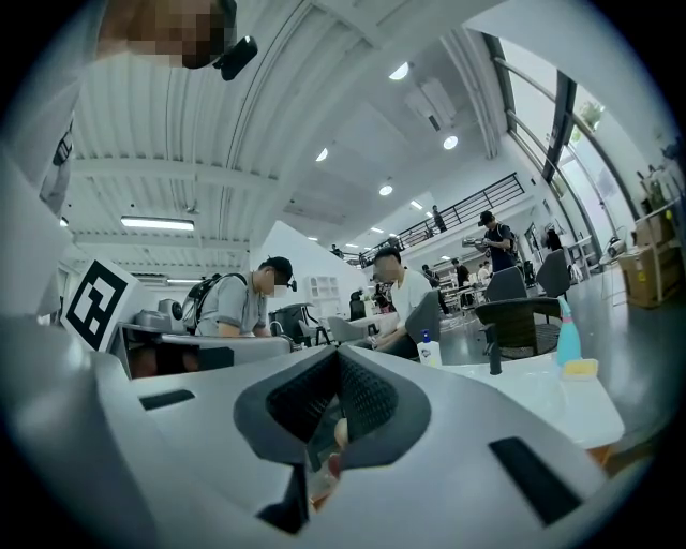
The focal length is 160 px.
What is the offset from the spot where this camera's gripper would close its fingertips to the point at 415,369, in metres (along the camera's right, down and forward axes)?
(0.043, -0.005, -0.039)

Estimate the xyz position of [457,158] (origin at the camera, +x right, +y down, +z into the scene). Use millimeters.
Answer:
(4167, -3998, 4345)

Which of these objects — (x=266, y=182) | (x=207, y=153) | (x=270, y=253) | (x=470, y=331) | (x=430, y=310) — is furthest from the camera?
(x=270, y=253)

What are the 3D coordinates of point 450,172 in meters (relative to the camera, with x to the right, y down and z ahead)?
(3.926, -3.490, 4.585)

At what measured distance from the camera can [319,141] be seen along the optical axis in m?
1.309

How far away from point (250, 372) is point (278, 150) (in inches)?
83.76

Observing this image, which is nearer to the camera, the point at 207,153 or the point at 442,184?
the point at 207,153

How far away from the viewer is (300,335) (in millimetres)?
2454

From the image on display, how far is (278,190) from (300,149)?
0.668m

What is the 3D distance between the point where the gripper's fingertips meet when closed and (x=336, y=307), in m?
4.427

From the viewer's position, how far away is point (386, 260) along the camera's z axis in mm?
1194

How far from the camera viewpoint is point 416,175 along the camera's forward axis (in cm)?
535.8

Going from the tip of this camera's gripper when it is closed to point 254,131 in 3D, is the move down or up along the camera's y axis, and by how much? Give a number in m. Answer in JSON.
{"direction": "up", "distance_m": 1.458}

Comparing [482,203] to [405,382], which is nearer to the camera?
[405,382]

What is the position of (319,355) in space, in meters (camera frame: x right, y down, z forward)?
(-0.012, 0.053, 0.093)

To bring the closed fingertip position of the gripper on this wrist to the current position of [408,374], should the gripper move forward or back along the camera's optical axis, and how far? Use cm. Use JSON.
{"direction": "back", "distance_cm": 4.2}

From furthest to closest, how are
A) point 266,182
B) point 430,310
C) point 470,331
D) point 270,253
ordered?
point 270,253 > point 470,331 > point 266,182 > point 430,310

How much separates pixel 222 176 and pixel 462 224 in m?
6.324

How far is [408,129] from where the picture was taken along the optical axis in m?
3.673

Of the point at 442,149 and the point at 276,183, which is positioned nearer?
the point at 276,183

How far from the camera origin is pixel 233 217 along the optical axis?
7.983ft

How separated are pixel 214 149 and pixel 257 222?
56.68 inches

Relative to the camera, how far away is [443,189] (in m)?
5.103

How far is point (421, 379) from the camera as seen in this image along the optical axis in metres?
0.061

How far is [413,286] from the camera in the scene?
3.388 feet

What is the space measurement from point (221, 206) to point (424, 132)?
225.77 inches

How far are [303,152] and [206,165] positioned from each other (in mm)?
1135
